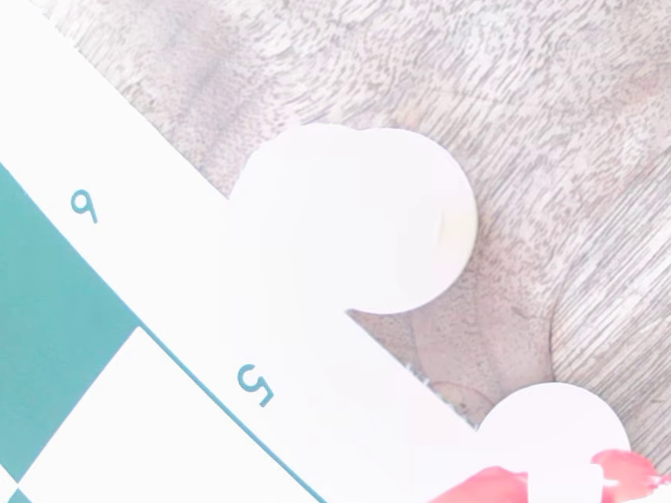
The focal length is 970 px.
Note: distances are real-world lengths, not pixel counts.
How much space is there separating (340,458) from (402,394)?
13 mm

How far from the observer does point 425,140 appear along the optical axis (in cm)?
13.0

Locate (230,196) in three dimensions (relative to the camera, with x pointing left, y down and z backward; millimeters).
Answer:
(15, -8, -138)

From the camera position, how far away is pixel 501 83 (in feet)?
0.43

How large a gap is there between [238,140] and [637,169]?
2.22 inches

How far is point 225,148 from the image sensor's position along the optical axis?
0.452ft

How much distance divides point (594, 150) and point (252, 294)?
0.05m

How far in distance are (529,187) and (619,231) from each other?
0.54 inches

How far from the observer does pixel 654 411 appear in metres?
0.13

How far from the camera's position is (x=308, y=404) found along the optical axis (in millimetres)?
136

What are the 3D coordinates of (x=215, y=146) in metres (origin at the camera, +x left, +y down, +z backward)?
(0.018, -0.015, -0.138)

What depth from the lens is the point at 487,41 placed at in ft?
0.43

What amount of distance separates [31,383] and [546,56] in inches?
3.64

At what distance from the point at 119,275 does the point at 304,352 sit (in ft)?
0.10

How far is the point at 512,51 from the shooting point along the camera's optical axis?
130mm

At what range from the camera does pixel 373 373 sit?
13.4 centimetres

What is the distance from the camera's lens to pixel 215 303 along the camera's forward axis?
13.8cm

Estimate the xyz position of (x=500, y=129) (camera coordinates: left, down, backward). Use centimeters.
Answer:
(-2.2, -1.7, -13.1)
